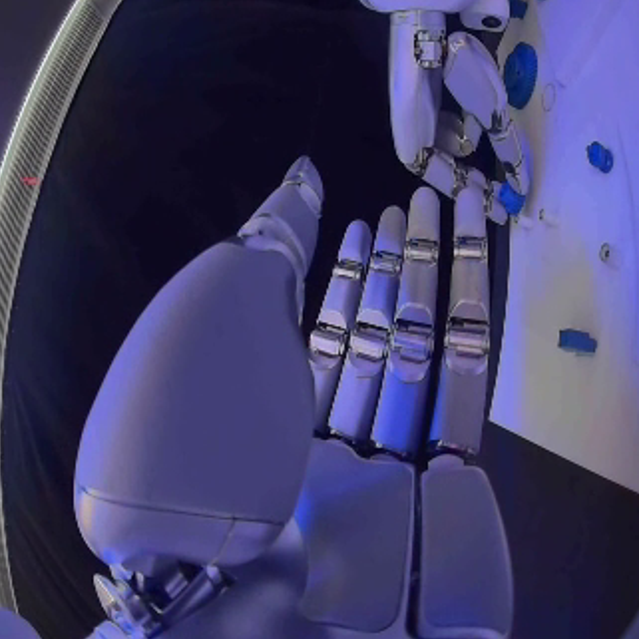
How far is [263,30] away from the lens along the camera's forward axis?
0.656 meters

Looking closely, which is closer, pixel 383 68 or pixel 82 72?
pixel 383 68

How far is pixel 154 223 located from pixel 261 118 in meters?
0.383

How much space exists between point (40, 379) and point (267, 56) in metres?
1.233

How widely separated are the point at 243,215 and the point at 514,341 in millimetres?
571

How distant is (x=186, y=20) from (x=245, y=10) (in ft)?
0.919

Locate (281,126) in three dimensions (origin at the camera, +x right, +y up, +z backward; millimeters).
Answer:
(-87, 392, -618)

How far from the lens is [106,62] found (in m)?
0.759

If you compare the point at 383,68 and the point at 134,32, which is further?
the point at 134,32

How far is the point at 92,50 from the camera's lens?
775 millimetres

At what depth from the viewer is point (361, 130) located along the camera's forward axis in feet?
1.940

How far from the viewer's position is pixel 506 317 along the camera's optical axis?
256 millimetres

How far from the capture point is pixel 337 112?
0.602 meters

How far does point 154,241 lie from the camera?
64.2 centimetres

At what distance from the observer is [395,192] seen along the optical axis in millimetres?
572

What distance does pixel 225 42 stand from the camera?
0.671m

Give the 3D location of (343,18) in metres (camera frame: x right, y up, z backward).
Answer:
(0.105, 0.715, -0.624)

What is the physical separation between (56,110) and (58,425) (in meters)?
1.137

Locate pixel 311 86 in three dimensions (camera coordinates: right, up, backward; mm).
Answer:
(-5, 490, -618)

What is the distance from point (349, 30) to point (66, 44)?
4.337 ft
